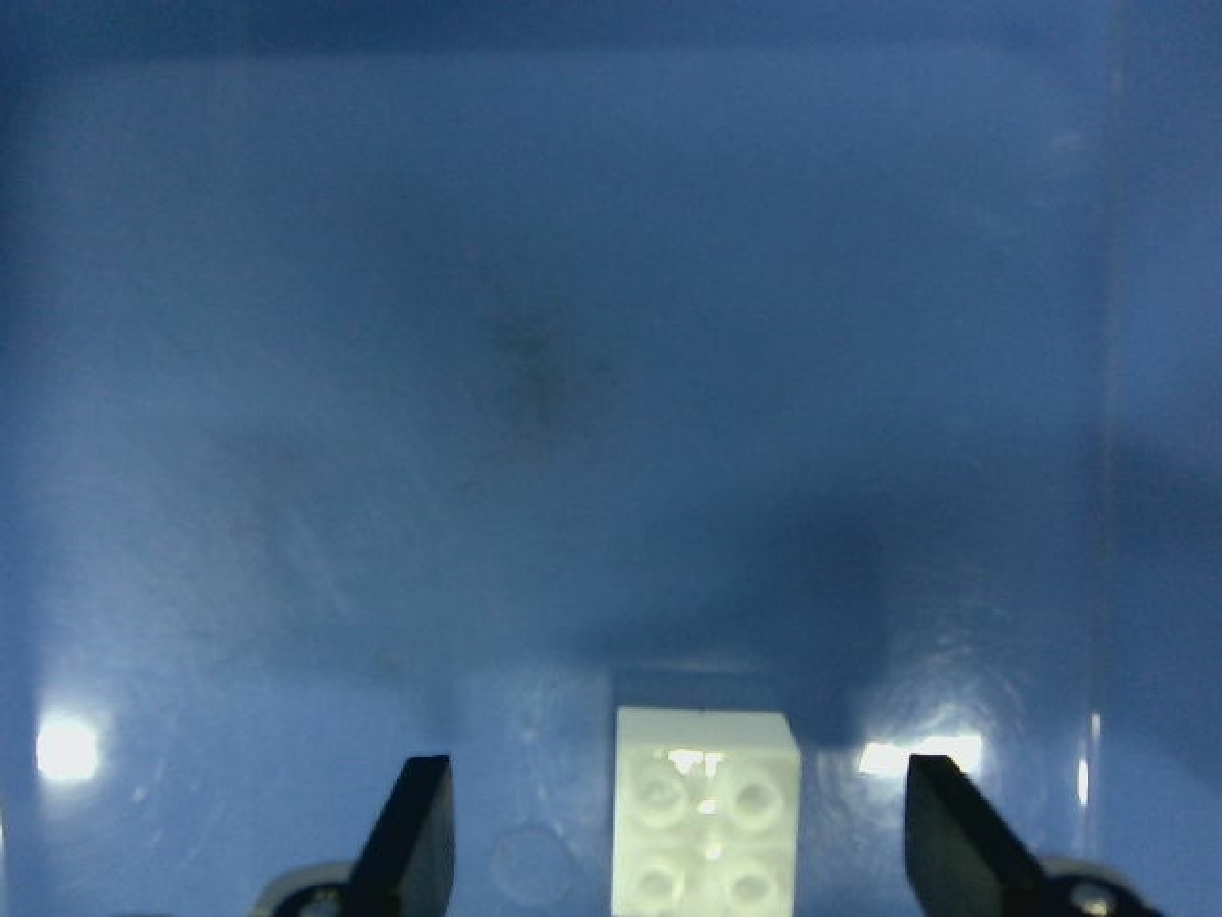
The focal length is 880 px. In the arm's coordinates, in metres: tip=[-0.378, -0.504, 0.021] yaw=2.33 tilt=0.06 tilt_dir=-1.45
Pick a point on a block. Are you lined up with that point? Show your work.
Block: at (707, 778)
Where the gripper would land: (683, 767)
Gap right in the image ~ 0.004 m
Gap up in the image ~ -0.003 m
Image right, in the arm's axes = (cos(yaw), sin(yaw)) = (cos(2.33), sin(2.33)) = (-0.688, 0.725)
Image up, in the arm's axes = (-sin(yaw), cos(yaw)) = (-0.725, -0.688)
Move = gap right * image right + gap up * image up = 0.004 * (-0.688, 0.725) + (-0.003) * (-0.725, -0.688) = (-0.001, 0.005) m
New position = tip + move = (-0.378, -0.504) + (-0.001, 0.005) = (-0.379, -0.499) m
Distance to move = sqrt((-0.001)**2 + 0.005**2) = 0.005 m
Lined up (within 0.02 m)? 0.005 < 0.02, so yes
